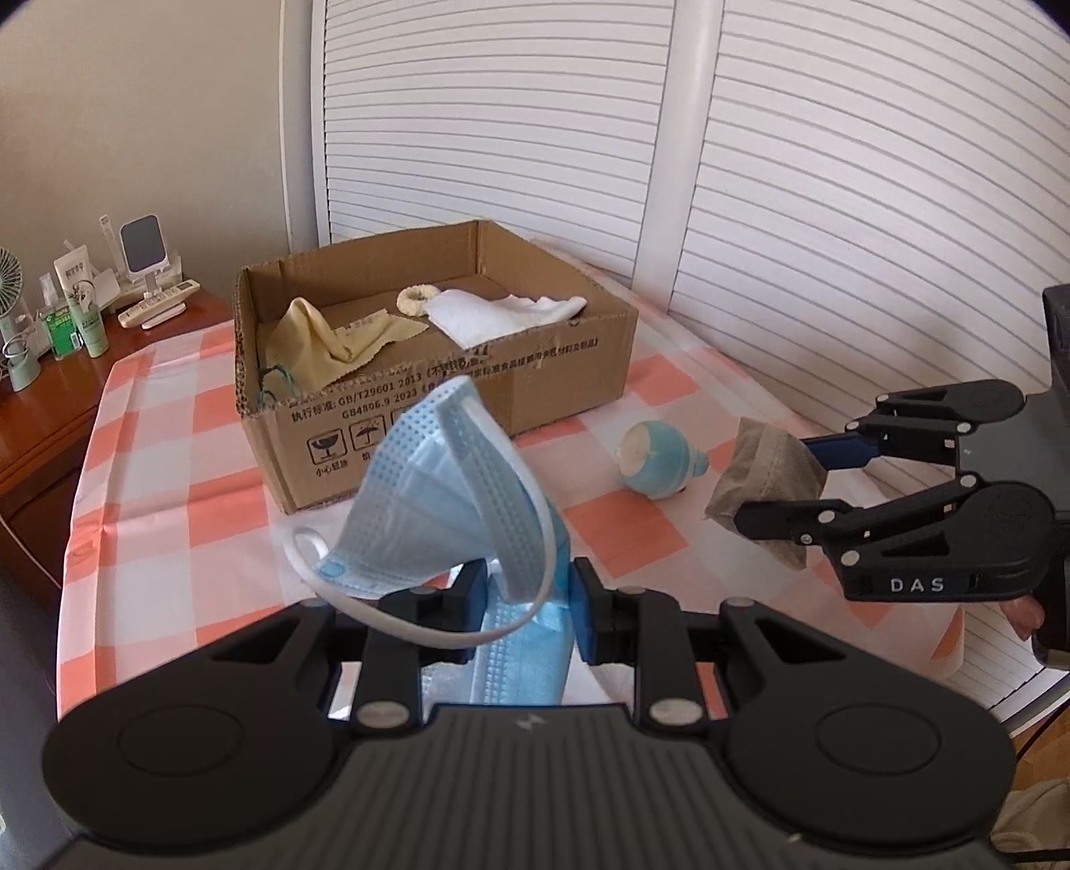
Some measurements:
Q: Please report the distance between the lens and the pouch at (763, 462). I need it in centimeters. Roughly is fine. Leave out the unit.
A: 21
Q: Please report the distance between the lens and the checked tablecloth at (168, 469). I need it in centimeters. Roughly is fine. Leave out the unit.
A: 29
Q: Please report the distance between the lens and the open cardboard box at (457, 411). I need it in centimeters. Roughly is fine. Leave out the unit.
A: 12
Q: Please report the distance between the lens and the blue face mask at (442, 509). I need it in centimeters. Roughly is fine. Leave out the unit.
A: 13
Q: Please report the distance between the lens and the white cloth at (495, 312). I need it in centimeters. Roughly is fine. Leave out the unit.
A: 39
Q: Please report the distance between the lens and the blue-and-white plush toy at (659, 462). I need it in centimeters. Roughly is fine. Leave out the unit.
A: 28
